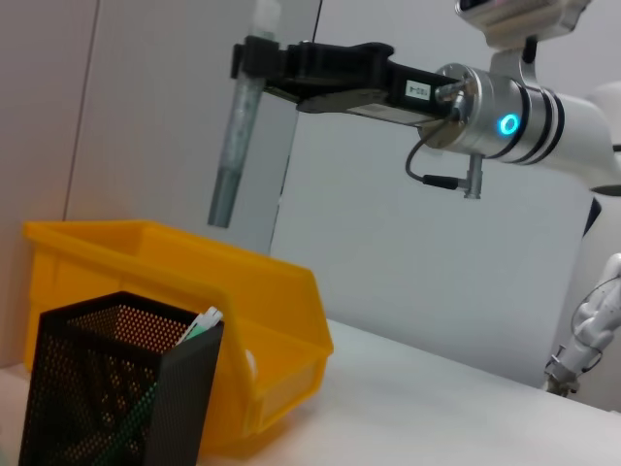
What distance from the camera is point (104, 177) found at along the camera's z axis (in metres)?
0.523

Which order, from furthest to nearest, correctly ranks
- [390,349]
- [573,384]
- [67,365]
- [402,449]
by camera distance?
[573,384], [390,349], [402,449], [67,365]

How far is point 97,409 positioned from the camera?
0.295 metres

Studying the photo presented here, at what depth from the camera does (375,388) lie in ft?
1.990

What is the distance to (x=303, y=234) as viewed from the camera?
2.814 feet

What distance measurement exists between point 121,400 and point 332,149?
1.949 feet

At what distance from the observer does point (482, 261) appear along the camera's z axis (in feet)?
2.562

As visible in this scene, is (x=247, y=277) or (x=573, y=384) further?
(x=573, y=384)

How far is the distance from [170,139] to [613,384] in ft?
7.654

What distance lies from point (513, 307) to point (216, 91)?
1.517ft

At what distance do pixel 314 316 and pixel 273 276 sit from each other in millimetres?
50

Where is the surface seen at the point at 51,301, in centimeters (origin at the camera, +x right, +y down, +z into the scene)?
(-19.0, 5.0, 45.0)

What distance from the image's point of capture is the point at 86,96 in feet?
1.584

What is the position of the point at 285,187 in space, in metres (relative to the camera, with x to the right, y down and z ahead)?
(-0.026, -0.070, 0.861)

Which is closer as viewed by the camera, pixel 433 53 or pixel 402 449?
pixel 402 449

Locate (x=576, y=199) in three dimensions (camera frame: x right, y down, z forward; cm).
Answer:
(33.9, -4.5, 74.1)

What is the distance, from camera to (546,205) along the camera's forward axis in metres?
0.752

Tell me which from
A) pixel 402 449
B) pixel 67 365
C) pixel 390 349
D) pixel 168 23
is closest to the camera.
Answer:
pixel 67 365

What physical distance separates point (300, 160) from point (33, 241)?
18.23 inches

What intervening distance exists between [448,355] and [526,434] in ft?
0.761

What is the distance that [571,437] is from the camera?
23.28 inches

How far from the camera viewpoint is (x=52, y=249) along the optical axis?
441 millimetres

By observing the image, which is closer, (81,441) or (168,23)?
(81,441)
